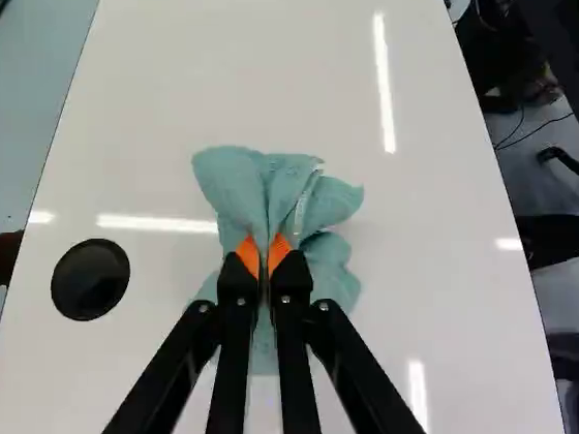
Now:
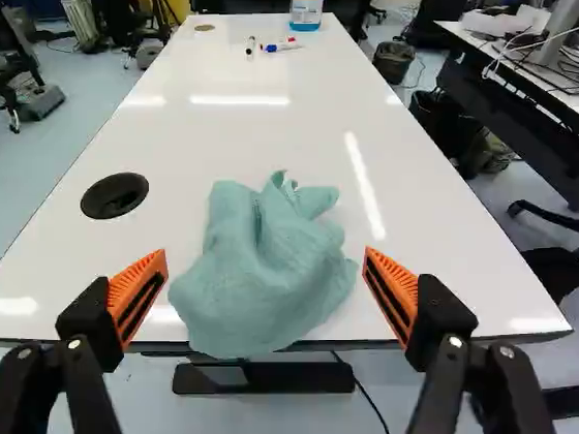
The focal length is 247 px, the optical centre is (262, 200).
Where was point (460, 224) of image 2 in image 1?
[505, 355]
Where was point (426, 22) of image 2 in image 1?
out of view
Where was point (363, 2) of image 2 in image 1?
out of view
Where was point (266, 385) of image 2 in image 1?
hidden
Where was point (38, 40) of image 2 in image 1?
out of view
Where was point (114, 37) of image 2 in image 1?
out of view
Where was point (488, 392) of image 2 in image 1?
on the gripper
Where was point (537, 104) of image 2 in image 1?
out of view
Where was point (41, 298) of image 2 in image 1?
out of view
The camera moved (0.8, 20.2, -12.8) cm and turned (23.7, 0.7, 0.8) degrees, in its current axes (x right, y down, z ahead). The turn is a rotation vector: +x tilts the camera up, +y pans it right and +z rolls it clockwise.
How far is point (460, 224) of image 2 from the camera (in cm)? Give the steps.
In image 1: (505, 355)
Lens distortion: too large to triangulate
Depth by eye ≈ 28.4 cm
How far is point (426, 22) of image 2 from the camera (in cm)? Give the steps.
In image 1: out of view, so can't triangulate
Depth by eye ≈ 283.1 cm
